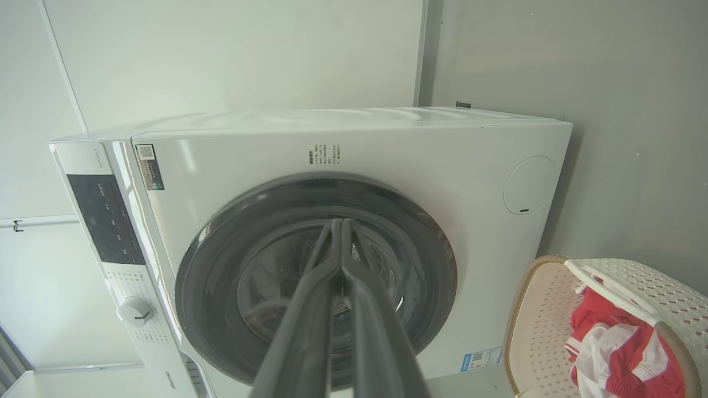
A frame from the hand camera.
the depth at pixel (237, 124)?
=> About 18.5 inches.
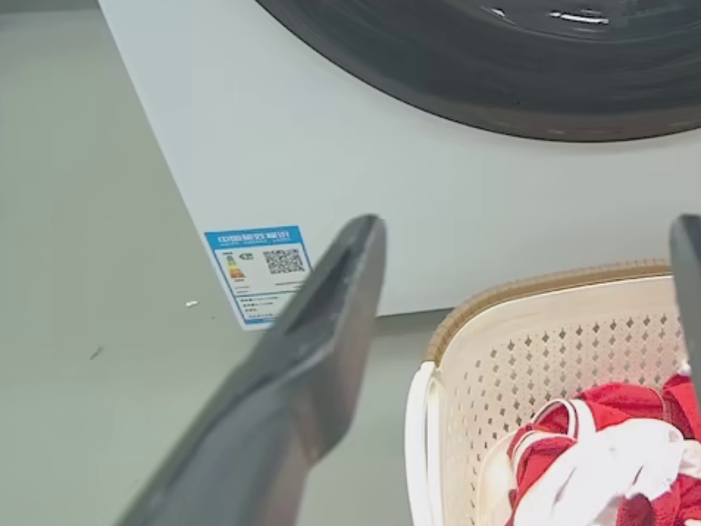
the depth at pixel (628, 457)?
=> About 17.0 inches.
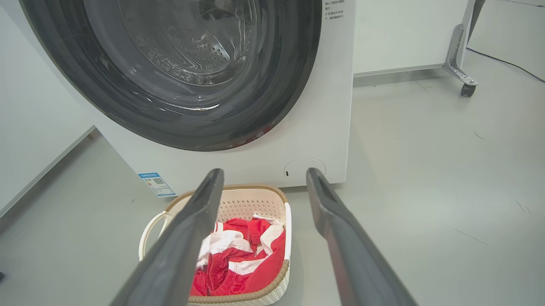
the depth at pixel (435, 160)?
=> About 23.6 inches.
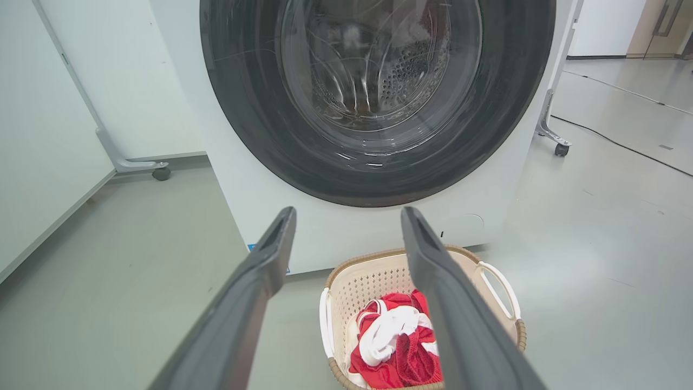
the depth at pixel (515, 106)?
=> About 17.1 inches.
